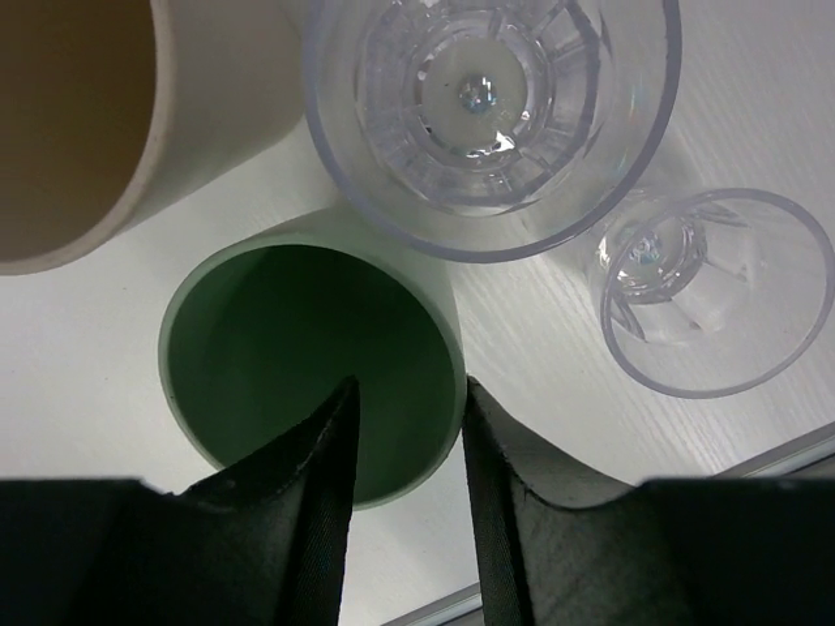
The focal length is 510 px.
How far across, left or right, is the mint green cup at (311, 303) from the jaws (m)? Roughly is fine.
0.04 m left

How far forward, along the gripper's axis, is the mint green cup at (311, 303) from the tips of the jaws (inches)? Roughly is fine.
2 in

